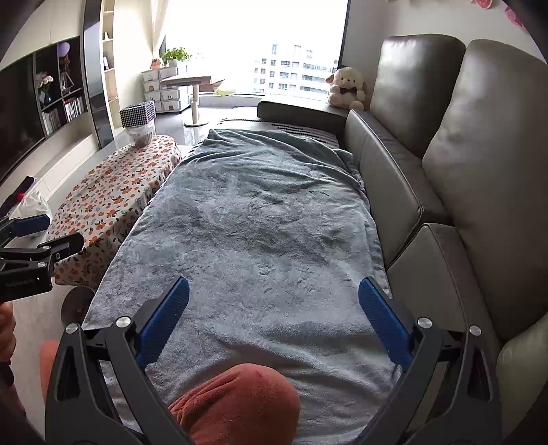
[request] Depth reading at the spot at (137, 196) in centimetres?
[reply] 70.7
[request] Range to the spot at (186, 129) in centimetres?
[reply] 221.7
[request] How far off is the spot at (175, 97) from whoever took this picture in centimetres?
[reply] 244.1
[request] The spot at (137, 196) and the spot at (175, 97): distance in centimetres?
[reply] 258.6
